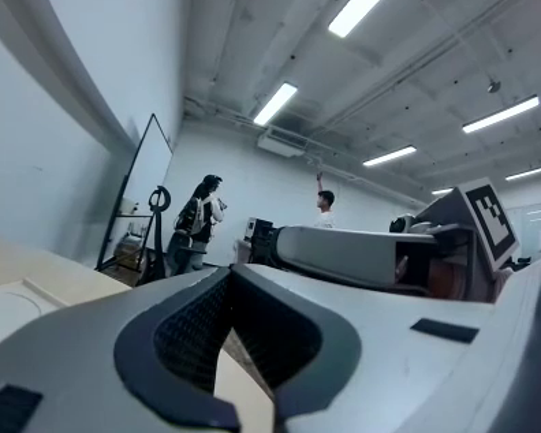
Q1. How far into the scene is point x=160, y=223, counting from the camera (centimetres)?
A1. 122.1 centimetres

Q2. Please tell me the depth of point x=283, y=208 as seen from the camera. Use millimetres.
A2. 4755 millimetres

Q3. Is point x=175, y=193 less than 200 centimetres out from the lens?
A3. No

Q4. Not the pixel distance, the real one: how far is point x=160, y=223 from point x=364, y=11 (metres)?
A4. 2.286 metres

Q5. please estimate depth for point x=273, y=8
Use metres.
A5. 1.530 metres

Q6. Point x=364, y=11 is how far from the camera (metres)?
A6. 1.135 metres

